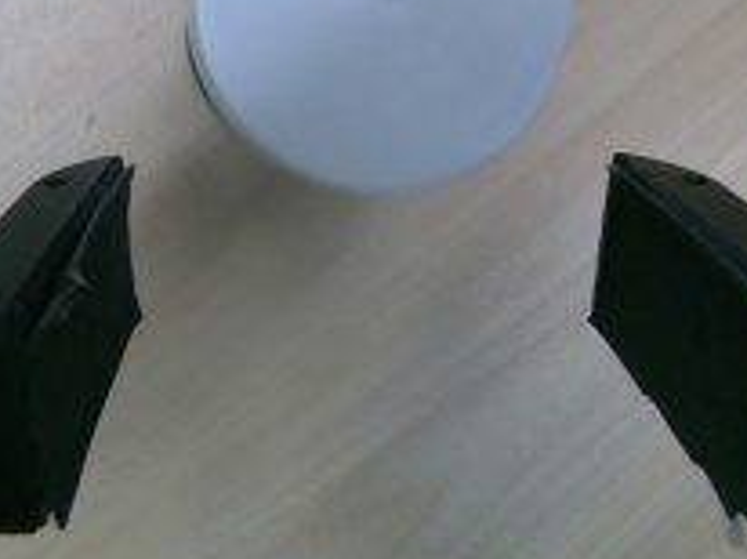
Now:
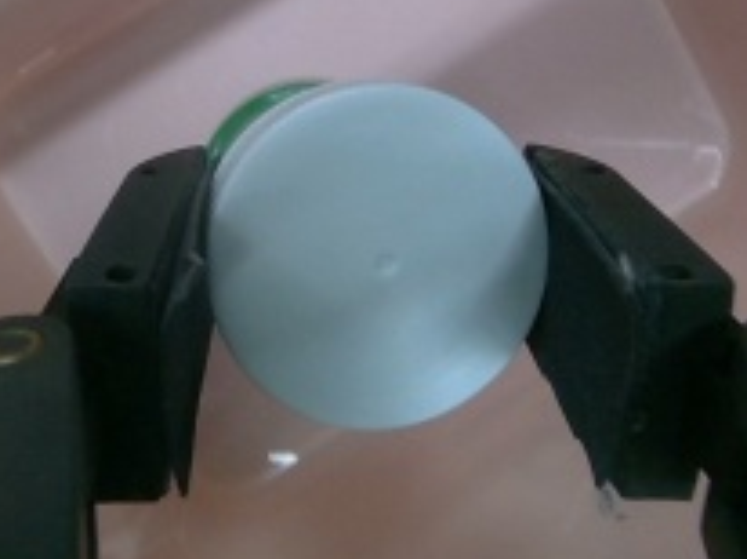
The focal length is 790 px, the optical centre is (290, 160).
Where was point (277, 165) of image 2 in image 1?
moved
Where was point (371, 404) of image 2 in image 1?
moved
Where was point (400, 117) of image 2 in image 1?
moved
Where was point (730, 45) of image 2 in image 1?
out of view
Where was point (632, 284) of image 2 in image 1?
on the gripper
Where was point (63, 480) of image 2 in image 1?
on the gripper
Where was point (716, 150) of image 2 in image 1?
out of view
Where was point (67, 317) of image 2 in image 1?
on the gripper
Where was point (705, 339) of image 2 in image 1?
on the gripper
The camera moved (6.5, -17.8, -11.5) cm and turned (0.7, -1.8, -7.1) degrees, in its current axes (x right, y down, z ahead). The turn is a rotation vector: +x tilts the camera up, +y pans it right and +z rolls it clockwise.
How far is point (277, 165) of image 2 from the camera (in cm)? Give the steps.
In image 1: it moved, so can't triangulate
Estimated depth ~ 8.0 cm
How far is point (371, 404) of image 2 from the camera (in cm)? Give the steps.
In image 1: it moved, so can't triangulate
Estimated depth ~ 8.0 cm
